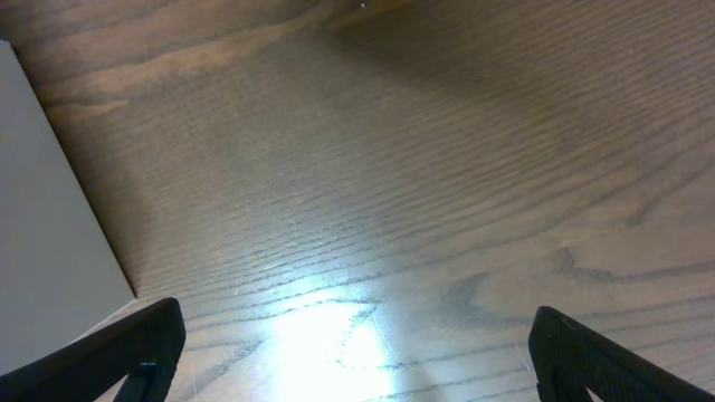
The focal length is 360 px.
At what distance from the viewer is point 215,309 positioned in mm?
253

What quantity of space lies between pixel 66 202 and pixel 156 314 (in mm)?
192

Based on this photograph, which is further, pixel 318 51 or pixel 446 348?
pixel 446 348

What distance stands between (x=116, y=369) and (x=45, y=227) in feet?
0.612

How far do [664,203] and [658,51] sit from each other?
0.313 feet

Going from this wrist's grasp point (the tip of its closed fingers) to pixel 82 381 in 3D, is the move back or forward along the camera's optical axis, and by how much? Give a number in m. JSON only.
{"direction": "back", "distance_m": 0.032}

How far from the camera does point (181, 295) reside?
252 millimetres

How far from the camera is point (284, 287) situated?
249mm

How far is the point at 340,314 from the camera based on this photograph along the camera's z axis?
251 mm

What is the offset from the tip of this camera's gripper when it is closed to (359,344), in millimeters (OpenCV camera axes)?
(4, 67, 159)

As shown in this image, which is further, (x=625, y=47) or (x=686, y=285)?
(x=686, y=285)

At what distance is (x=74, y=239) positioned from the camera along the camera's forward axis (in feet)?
0.719

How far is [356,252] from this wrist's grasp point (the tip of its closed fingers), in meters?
0.150

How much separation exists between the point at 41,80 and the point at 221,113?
119 millimetres

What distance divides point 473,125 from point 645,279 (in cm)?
15.7

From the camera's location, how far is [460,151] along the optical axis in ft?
0.763

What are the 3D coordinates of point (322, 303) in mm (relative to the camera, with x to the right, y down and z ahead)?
(-22, 72, 250)

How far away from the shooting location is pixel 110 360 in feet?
0.225

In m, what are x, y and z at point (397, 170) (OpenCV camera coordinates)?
(0.028, -0.019, 0.235)

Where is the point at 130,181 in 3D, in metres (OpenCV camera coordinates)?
(-0.150, -0.012, 0.241)

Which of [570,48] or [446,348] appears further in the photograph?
[446,348]

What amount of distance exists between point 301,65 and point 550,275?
0.214 metres

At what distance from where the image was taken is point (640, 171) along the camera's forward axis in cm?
23.1

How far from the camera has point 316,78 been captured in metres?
0.228

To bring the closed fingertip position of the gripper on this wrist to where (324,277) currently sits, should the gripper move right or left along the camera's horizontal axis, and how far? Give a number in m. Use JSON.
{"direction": "left", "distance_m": 0.020}
